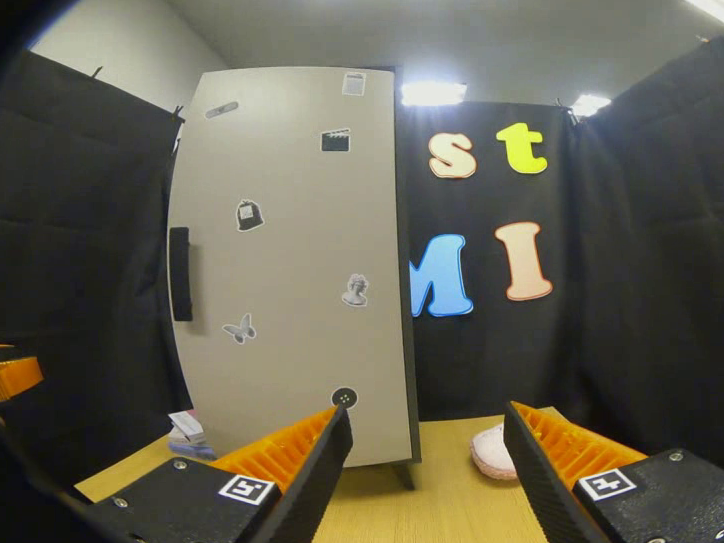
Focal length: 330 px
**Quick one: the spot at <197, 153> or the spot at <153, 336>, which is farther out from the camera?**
the spot at <153, 336>

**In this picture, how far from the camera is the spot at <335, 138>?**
45.5 cm

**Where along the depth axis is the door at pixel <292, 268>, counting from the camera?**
44.6 cm

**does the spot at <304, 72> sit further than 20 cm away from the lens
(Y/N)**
Y

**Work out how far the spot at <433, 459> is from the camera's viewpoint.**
61.5 cm

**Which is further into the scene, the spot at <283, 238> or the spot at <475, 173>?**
the spot at <475, 173>

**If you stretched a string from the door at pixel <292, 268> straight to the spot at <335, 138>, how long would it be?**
23.1 cm

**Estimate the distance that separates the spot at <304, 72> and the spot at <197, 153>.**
23.2 cm

